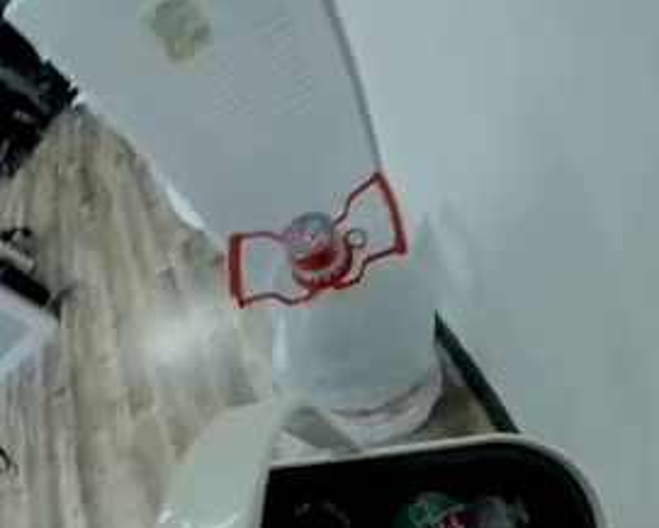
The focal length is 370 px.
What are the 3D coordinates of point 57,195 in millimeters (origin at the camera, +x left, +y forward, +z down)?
(1674, 2015, -559)

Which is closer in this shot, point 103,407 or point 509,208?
point 509,208

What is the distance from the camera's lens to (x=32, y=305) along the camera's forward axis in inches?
47.83

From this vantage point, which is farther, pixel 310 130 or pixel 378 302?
pixel 310 130

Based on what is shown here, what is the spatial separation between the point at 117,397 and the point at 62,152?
94.41 inches

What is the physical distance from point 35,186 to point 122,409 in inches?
93.29

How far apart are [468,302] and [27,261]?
6.880 feet

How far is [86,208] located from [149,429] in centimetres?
143.3

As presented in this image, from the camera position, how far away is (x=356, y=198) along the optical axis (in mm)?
457

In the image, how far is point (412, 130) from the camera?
488 millimetres

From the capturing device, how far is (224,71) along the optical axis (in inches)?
16.81

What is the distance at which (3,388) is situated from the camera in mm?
1194

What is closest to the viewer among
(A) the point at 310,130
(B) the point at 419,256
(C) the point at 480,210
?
(C) the point at 480,210

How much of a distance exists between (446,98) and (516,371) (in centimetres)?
37.2

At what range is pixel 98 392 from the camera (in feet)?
3.329

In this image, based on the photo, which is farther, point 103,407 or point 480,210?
point 103,407

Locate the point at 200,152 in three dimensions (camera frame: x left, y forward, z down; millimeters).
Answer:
(157, 473, -152)

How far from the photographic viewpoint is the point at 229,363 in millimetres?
953

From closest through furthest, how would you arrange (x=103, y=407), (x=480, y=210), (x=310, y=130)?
(x=480, y=210) → (x=310, y=130) → (x=103, y=407)

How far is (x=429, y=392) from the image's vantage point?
0.547 metres

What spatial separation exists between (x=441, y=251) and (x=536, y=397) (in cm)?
25.2

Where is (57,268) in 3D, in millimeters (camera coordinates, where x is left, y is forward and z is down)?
(1331, 1544, -59)

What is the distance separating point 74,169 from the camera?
2.125 meters
